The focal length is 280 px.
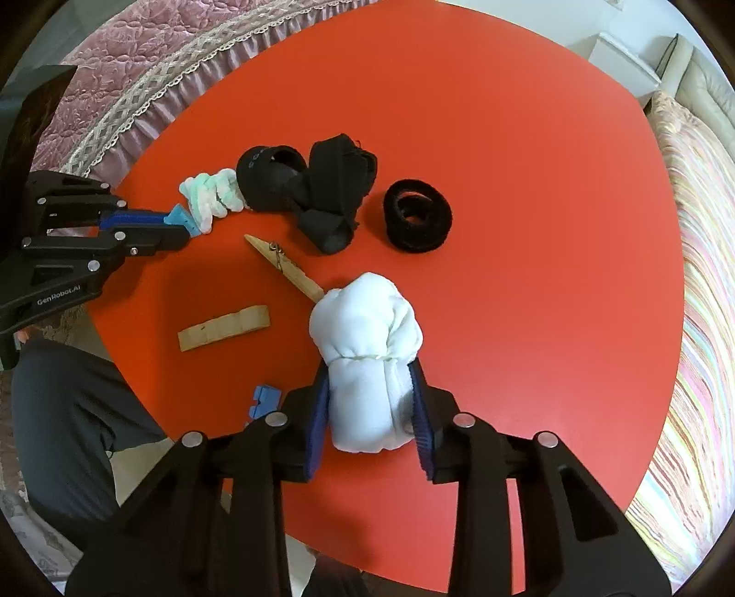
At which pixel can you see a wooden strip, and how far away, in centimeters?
[224,327], 13.9 centimeters

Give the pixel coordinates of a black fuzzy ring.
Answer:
[417, 215]

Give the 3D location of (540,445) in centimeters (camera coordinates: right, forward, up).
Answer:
(5.0, 6.2, -4.2)

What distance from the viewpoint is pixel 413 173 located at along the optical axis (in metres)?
0.166

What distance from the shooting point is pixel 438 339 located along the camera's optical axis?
137mm

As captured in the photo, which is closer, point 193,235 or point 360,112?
point 193,235

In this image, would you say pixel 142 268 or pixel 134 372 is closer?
pixel 134 372

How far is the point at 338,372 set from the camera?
0.340 feet

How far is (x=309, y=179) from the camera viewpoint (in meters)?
0.121

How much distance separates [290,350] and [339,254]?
0.057m

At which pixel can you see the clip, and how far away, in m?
[180,220], 0.148 m

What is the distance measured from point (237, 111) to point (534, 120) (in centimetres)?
27.3

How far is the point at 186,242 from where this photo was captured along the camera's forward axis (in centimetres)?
15.4

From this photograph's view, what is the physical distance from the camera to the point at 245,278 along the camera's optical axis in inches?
5.94

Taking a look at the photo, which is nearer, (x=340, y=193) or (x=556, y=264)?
(x=340, y=193)

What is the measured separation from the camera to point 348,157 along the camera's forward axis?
0.118m

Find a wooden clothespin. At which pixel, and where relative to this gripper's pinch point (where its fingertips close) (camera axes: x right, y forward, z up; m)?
[284,270], offset (-0.043, 0.010, 0.051)

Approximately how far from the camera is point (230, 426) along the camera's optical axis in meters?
0.128

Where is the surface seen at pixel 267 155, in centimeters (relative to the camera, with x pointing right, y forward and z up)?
(-5.4, 13.4, 7.8)

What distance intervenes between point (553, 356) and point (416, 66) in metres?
0.281

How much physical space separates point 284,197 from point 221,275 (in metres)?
0.061
